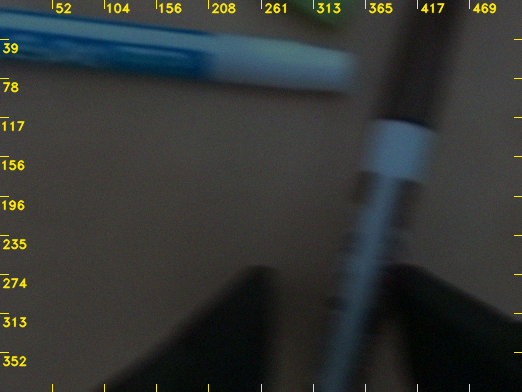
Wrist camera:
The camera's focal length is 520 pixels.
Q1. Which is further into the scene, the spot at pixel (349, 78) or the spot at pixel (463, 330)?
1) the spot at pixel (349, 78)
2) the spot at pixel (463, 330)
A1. 1

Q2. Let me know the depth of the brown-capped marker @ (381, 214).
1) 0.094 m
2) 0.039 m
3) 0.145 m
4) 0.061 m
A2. 1

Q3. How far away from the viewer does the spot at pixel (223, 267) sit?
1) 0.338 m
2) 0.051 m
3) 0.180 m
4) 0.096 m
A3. 4

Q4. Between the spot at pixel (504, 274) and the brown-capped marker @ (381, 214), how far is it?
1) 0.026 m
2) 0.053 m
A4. 1

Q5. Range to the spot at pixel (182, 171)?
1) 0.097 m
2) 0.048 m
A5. 1

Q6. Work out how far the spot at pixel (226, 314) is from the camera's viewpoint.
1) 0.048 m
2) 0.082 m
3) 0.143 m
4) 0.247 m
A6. 2

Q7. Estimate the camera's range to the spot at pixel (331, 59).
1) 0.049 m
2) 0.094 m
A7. 2

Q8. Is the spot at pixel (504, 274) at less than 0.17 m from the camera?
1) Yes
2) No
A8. 1

